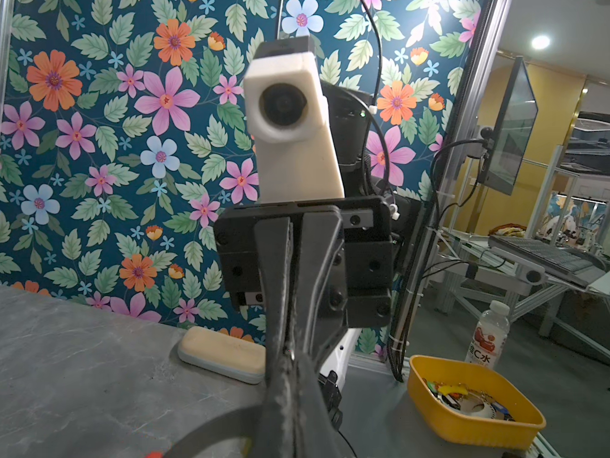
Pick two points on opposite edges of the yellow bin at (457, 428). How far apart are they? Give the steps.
True size ≈ 25.5 cm
Opposite edges: (409, 394), (543, 415)
Apparent size = √((543 − 409)² + (415 − 394)²) = 136 px
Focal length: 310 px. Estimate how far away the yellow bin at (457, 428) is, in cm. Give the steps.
Distance from the camera = focal length × true size ÷ apparent size = 310 × 25.5 ÷ 136 = 58.1 cm
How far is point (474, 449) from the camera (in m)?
0.562
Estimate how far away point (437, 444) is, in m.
0.555
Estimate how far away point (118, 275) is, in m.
0.738
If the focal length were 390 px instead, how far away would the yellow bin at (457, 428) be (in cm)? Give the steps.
Distance from the camera = focal length × true size ÷ apparent size = 390 × 25.5 ÷ 136 = 73.1 cm
